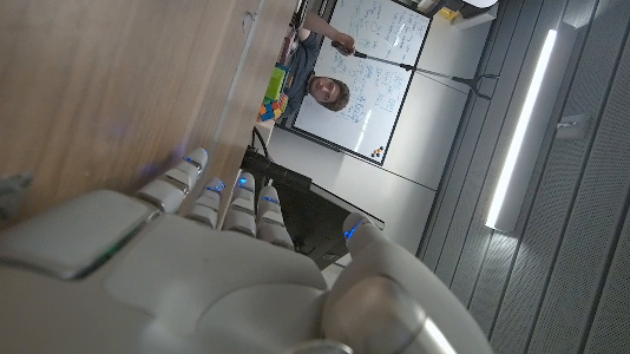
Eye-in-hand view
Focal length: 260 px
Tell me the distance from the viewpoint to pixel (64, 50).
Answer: Measured from the camera, pixel (64, 50) is 0.071 m away.
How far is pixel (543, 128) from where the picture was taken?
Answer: The camera is separated from pixel (543, 128) by 1.694 m.
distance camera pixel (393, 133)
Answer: The depth of pixel (393, 133) is 2.336 m.
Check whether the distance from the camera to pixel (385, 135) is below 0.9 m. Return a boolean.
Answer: False
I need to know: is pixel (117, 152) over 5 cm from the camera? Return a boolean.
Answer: True
